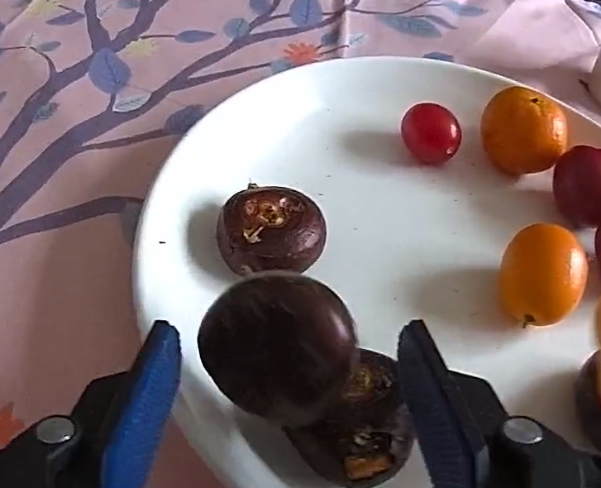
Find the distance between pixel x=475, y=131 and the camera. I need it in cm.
Roughly 25.8 cm from the viewpoint.
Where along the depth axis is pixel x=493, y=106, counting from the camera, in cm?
Estimated at 23.4 cm.
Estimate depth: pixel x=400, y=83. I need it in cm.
Somewhere near 25.7 cm.
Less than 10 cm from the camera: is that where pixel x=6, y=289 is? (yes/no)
no
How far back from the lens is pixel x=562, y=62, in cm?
It's roughly 35.4 cm from the lens.
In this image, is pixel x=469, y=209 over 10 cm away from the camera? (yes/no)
yes
